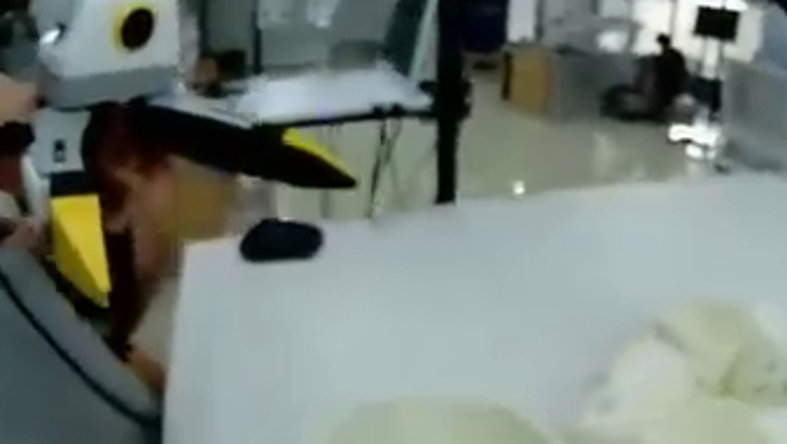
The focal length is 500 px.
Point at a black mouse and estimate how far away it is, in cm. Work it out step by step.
Pixel: (279, 241)
Edges: (241, 239), (321, 239)
Size in pixels = 321 - 241 = 80 px
Actual size: about 9.2 cm
Depth = focal length * actual size / size in pixels = 500 * 9.2 / 80 = 57.5 cm
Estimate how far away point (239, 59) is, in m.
5.438
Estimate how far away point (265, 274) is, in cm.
50.4
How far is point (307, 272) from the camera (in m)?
0.514
